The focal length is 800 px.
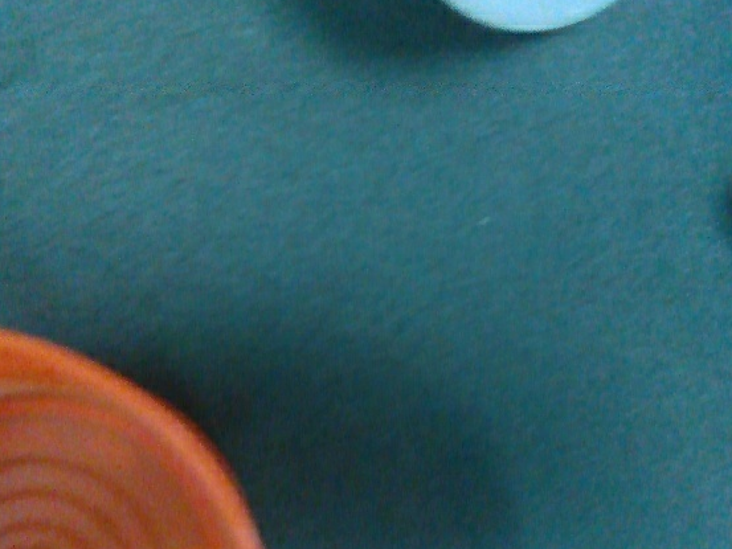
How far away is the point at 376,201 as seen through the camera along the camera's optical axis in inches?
6.93

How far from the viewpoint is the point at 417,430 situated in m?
0.175

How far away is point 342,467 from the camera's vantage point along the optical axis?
17.5cm

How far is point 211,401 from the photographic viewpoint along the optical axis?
177 mm

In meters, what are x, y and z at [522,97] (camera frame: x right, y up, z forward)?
(0.034, 0.039, 0.176)

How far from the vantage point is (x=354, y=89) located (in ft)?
0.580

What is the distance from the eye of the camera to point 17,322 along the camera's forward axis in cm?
17.8

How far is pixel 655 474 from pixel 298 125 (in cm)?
10.8

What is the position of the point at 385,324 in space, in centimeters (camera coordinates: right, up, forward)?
(0.4, -1.1, 17.6)

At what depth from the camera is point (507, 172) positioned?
17.5cm

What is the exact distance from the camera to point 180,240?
177 mm

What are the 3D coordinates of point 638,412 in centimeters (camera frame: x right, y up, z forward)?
(5.9, -3.0, 17.4)

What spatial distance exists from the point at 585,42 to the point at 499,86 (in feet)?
0.068

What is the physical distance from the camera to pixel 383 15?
17.7 cm

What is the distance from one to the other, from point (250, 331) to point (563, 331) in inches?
2.69

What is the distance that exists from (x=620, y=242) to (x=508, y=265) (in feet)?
0.080

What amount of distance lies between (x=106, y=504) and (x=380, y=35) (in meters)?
0.117

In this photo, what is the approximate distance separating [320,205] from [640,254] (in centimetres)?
7.0
